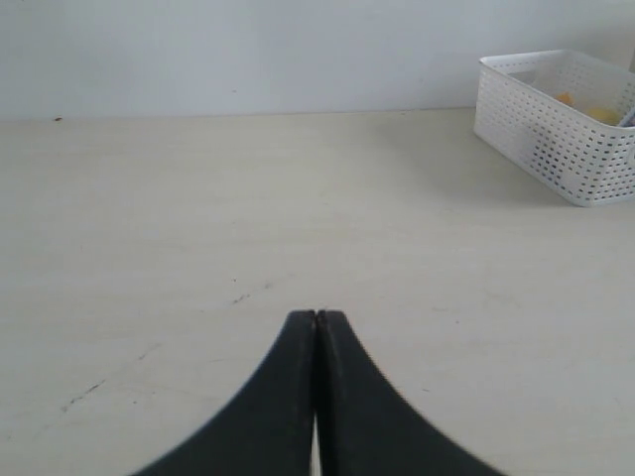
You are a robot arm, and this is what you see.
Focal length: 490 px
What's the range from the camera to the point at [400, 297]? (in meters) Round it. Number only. 0.38
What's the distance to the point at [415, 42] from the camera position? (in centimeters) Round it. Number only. 64
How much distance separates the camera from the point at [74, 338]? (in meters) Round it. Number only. 0.34
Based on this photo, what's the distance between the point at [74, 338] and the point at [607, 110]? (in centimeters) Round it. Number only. 59
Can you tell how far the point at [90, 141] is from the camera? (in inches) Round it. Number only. 24
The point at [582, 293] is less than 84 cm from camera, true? yes
